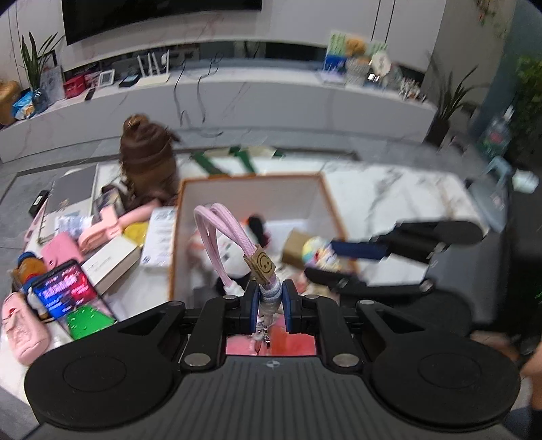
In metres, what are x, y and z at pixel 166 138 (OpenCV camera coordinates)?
(-0.194, -0.160, 0.415)

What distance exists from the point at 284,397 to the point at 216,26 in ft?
5.32

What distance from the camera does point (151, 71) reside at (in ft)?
3.89

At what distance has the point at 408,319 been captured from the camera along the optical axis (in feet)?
0.26

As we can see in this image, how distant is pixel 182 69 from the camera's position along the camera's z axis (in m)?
1.24

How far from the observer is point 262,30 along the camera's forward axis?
1.15m

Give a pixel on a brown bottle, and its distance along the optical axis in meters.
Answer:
[149, 162], 0.396 meters

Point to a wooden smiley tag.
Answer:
(262,262)

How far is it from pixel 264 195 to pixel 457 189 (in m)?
0.60

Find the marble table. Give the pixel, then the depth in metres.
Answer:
(389, 193), 0.550 metres

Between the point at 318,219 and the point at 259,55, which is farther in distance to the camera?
the point at 259,55

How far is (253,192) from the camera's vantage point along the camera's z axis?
0.39 meters

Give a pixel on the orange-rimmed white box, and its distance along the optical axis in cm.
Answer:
(325,193), 37.3 cm

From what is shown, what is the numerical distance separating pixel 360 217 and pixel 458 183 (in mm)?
438

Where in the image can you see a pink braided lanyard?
(239, 235)

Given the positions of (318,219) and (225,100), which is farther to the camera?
(225,100)

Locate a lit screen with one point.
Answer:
(66, 287)

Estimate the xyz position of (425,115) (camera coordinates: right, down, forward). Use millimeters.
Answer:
(1032, -747, 1357)

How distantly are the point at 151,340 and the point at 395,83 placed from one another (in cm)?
182.6

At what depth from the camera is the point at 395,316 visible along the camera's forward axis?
3.25 inches

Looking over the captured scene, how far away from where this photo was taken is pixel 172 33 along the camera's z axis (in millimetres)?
1078

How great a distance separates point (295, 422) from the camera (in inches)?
1.55

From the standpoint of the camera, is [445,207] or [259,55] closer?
[445,207]
